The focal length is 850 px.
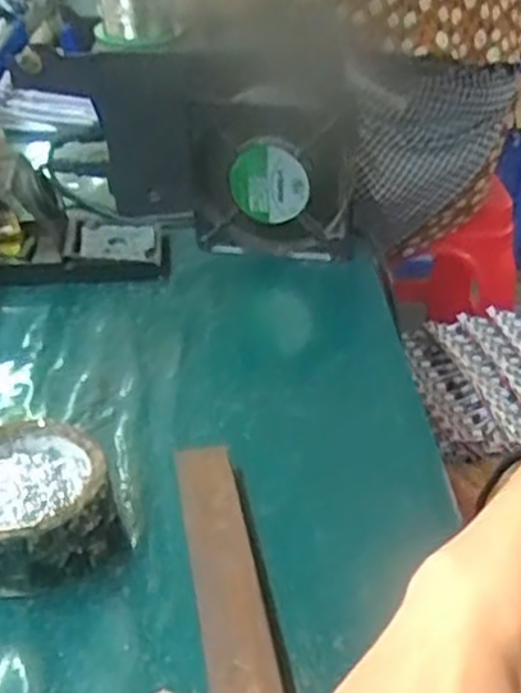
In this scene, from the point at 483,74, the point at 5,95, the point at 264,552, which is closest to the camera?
the point at 264,552

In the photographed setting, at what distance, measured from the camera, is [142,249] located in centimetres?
66.7

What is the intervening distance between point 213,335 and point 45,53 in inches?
9.58

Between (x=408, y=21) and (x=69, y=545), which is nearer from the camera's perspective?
(x=69, y=545)

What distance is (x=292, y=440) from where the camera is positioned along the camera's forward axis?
19.55 inches

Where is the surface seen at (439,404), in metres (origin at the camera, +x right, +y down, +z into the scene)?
(0.215, 0.070, 1.006)

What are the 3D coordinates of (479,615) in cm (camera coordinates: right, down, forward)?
(7.8, 9.6, 29.2)

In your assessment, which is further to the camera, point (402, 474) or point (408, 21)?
point (408, 21)

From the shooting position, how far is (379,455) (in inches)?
19.32

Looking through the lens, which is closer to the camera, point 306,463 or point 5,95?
point 306,463

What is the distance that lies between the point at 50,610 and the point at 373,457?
0.20 m

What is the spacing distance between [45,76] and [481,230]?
36.51 inches

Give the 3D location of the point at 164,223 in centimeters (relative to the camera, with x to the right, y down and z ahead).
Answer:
(-7.8, -10.0, 72.4)

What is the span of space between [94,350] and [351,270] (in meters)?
0.21

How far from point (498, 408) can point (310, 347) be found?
500 millimetres

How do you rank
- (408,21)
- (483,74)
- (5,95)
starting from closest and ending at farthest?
(5,95)
(408,21)
(483,74)

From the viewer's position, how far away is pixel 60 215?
2.149 ft

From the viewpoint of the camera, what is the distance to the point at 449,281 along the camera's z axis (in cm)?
188.9

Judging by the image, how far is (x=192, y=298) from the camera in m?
0.64

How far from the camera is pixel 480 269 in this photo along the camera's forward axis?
55.63 inches

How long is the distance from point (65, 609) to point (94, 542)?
0.03m

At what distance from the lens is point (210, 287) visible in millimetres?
651

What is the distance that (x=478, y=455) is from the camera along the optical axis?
0.95 m
